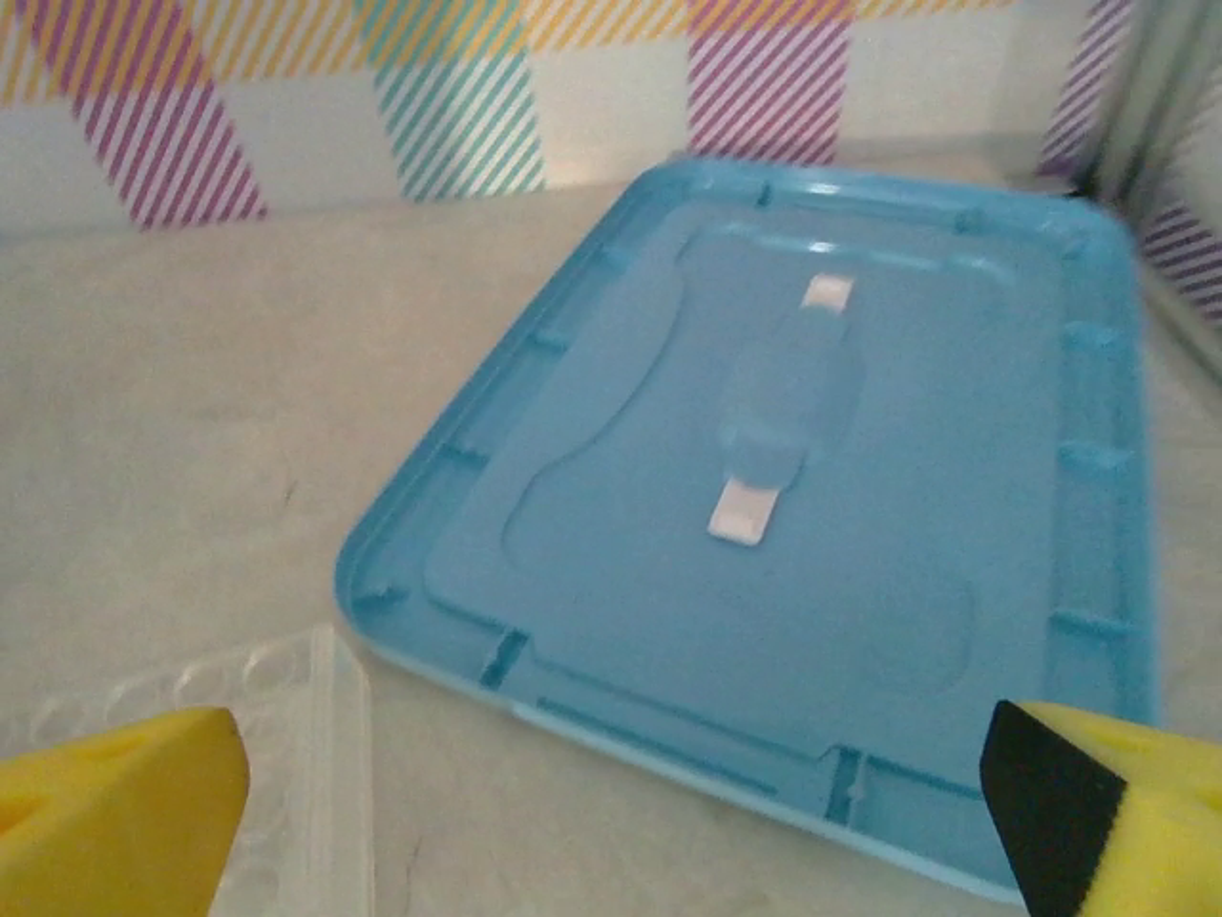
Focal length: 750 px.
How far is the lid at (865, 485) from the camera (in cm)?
27.2
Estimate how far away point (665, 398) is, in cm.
31.0
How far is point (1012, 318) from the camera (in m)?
0.328
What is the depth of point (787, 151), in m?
0.446
